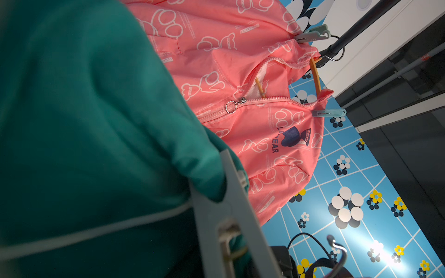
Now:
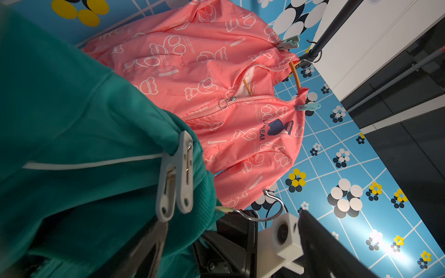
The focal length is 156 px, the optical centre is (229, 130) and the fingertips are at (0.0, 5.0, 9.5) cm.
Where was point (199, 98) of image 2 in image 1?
[200, 98]
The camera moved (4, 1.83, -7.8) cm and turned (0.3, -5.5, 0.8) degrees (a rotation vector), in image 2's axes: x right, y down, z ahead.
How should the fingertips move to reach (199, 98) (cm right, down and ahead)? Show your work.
Same point in image 1: (200, 98)
Lens distortion: small
With the camera's turn undone = (200, 98) rotated by (-0.3, 5.5, -0.8) degrees = (215, 100)
Shift in x = 215 - 199 = 16 px
Pixels from centre = 215 - 229 = -14 px
Depth = (focal length · move right - pixels from centre · move ahead) / shift = (156 · 4 - (-14) · (-7.8)) / 16 = (624 - 109.2) / 16 = 514.8 / 16 = 32.2 cm
Right of the camera ≈ -6.3 cm
Down from the camera ≈ -6.4 cm
From the fingertips = (right, down, depth) - fingertips = (-6.3, -6.4, 32.2) - (0.0, 5.0, 9.5) = (-6.3, -11.4, 22.7) cm
Between the fingers? no
